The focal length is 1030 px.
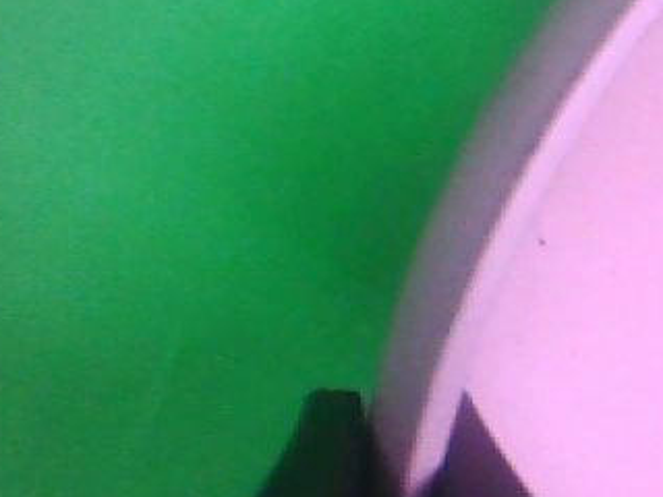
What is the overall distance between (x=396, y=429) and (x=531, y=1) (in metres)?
0.140

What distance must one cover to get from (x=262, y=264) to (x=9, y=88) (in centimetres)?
5.9

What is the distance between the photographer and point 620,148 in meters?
0.122

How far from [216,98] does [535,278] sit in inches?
3.71

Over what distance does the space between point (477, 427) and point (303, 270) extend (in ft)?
0.358

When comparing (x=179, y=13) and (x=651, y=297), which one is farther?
(x=179, y=13)

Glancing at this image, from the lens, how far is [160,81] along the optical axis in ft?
0.634

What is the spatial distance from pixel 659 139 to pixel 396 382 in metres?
0.048

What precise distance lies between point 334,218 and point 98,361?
0.178 ft

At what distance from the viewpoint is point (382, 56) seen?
0.681ft

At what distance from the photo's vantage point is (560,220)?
0.122 meters

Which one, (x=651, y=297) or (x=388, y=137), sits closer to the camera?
(x=651, y=297)

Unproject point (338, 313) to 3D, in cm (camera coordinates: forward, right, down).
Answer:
(22.0, 0.2, 1.4)

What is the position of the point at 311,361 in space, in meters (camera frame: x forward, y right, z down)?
(0.221, -0.004, 0.024)

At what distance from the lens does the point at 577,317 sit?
5.02 inches

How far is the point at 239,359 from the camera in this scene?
0.705 ft

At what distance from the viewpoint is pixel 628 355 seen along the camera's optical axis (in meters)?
0.134

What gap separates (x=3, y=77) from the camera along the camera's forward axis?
0.601 ft

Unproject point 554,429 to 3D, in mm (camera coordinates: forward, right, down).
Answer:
(129, 28, 23)

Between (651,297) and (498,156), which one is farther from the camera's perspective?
(651,297)

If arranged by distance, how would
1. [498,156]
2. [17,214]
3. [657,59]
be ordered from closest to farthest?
[498,156]
[657,59]
[17,214]

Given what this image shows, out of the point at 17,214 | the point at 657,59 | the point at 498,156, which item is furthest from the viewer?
the point at 17,214

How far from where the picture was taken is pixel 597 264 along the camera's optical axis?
0.417 feet
